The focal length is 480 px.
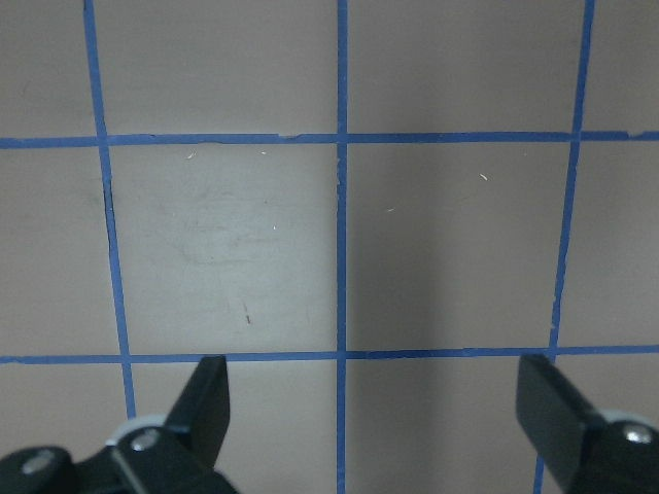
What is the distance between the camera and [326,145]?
0.49 m

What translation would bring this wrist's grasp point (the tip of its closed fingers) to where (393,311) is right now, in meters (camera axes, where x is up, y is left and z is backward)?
(-0.034, -0.050, -0.370)

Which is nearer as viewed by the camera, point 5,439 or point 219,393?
point 219,393

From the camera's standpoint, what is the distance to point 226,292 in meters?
0.52

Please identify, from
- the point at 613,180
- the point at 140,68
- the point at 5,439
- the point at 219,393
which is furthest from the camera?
the point at 5,439

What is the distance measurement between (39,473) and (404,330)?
46.8 cm

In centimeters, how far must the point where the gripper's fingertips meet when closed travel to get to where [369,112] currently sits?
36.6

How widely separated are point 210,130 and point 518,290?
0.37m

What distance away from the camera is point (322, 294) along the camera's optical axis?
1.716 ft

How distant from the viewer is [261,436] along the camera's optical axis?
56.0cm

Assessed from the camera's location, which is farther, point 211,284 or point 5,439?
point 5,439

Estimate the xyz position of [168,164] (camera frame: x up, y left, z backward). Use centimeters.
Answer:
(8.2, 17.2, -48.7)

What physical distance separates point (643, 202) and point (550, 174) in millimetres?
107

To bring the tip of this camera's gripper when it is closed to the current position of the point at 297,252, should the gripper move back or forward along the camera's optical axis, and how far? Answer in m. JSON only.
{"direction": "forward", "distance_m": 0.352}

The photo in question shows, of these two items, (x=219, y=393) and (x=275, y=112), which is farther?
(x=275, y=112)

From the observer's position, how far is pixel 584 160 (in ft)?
1.64

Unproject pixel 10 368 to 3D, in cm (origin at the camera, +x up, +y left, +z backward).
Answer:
(-13.7, 36.3, -53.2)

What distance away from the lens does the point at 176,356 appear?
534mm

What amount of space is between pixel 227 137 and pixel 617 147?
1.312 ft

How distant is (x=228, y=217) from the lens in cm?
50.1

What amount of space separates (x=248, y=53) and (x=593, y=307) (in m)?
0.46

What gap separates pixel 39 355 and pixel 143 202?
213mm

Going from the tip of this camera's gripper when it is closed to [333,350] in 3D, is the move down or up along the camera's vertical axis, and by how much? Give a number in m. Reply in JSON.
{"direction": "down", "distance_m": 0.079}

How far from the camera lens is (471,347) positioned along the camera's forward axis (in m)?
0.54

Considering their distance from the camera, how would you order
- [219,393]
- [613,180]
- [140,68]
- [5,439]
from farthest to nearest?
[5,439], [613,180], [140,68], [219,393]

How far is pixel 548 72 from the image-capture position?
47.8cm

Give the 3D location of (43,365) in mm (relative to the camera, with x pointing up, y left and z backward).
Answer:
(-134, 326, -533)
